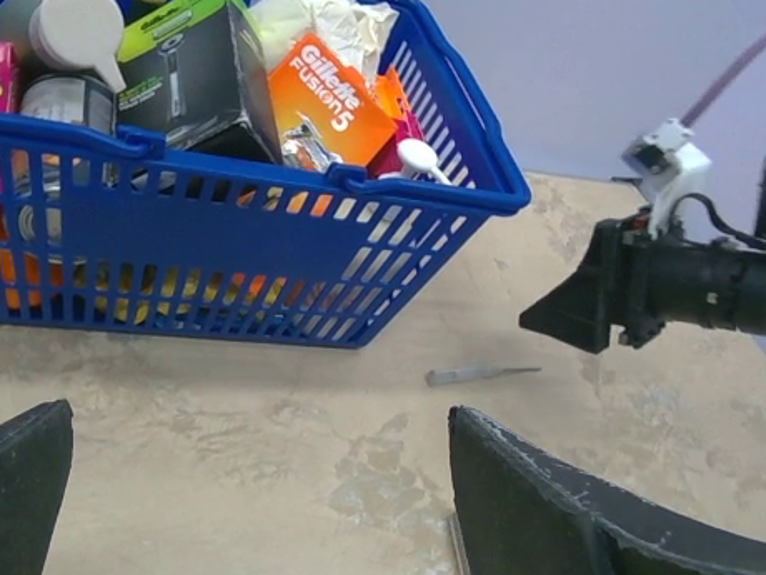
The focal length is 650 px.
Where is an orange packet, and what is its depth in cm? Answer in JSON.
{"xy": [322, 99], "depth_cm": 48.6}
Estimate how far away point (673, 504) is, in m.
0.578
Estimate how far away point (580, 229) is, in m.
0.828
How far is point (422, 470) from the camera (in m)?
0.517
